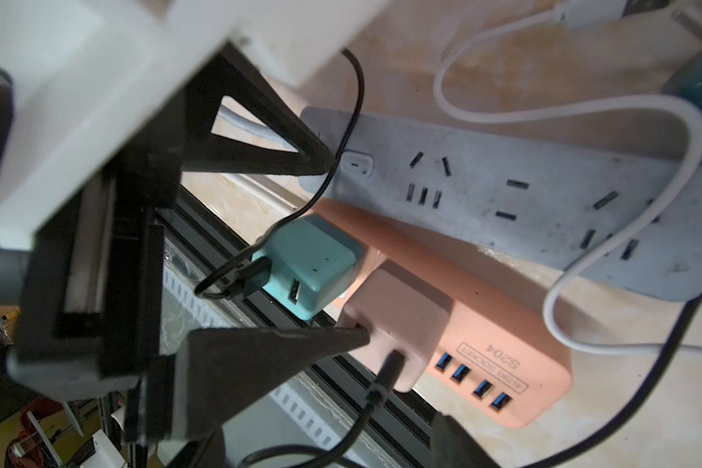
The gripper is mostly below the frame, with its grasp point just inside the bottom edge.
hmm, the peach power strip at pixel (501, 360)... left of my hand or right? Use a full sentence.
Relative to the end effector, the peach power strip at pixel (501, 360) falls on the right.
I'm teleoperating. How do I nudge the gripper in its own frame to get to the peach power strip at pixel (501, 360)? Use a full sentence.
Shift 85 mm to the right, 21 mm down and 56 mm forward.
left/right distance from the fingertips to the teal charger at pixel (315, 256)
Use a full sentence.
The TCP must translate sideways to align with the teal charger at pixel (315, 256), by 6 mm to the left.
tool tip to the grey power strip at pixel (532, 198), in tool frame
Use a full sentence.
I can touch the grey power strip at pixel (532, 198) with my fingertips by moving 82 mm to the right, 53 mm up and 62 mm forward.
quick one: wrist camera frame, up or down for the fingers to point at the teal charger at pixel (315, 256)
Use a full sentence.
Going by the hand-eye camera, the hand must shift toward the teal charger at pixel (315, 256) up.
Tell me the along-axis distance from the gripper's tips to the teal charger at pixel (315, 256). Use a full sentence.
The remaining forward travel before the fingers are even with the teal charger at pixel (315, 256) is 72 mm.
